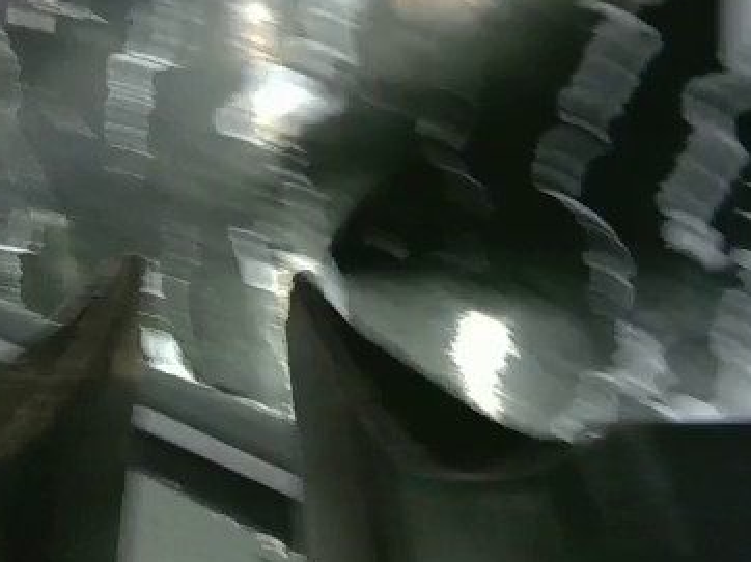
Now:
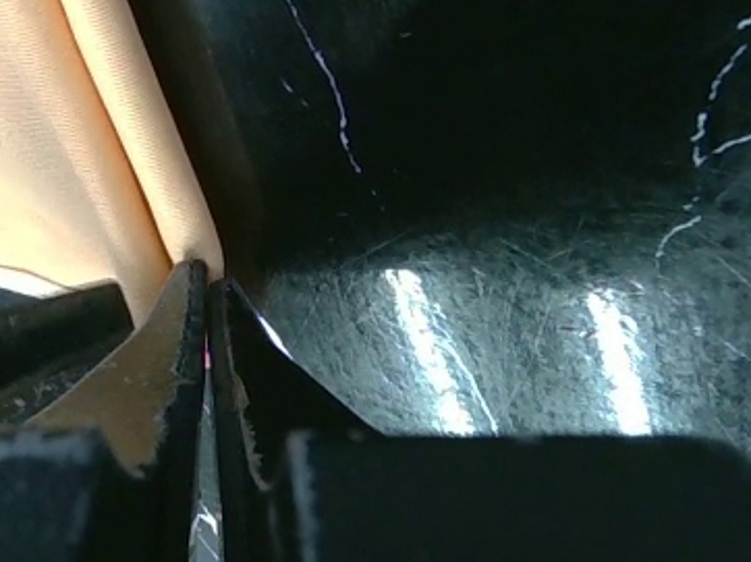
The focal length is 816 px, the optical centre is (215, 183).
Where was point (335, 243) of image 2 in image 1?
moved
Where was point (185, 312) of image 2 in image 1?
on the gripper
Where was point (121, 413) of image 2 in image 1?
on the gripper
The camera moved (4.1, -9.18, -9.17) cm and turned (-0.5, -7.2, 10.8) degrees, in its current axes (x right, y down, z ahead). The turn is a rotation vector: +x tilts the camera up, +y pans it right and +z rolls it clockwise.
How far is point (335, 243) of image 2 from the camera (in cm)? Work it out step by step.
In image 1: it moved, so can't triangulate
Depth ≈ 13.3 cm
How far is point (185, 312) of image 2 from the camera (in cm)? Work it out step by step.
In image 1: it moves with the camera, so can't triangulate
Depth ≈ 12.0 cm
